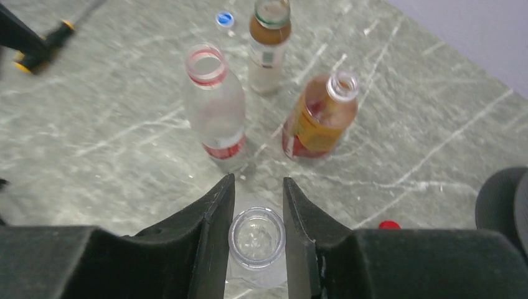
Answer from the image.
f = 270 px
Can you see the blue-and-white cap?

yes

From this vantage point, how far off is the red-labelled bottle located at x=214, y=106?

about 23.8 cm

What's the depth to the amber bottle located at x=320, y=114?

about 28.9 cm

